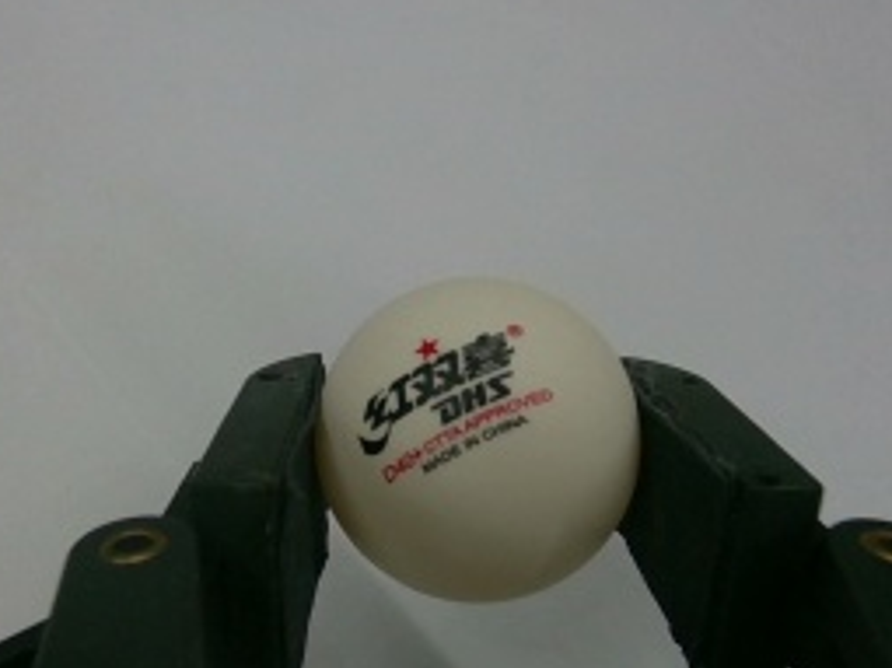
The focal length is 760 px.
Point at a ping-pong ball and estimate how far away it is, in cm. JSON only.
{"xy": [477, 431], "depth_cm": 6.9}
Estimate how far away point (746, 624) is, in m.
0.071
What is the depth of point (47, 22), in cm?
21.9
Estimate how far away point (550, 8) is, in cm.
25.1
